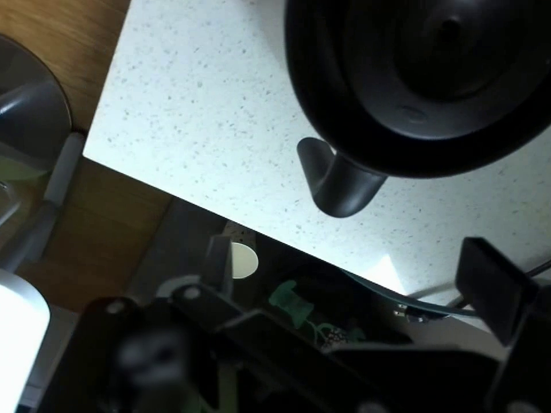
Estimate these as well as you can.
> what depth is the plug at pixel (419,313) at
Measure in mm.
About 499 mm.
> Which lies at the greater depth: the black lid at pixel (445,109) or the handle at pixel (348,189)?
The handle.
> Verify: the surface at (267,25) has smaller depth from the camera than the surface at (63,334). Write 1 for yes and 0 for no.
1
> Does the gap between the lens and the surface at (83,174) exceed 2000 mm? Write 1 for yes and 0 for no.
0
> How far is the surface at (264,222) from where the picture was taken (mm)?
About 422 mm.
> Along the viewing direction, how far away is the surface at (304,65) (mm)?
About 174 mm.
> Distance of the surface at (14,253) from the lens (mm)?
About 1229 mm.
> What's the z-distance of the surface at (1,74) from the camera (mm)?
About 1242 mm.
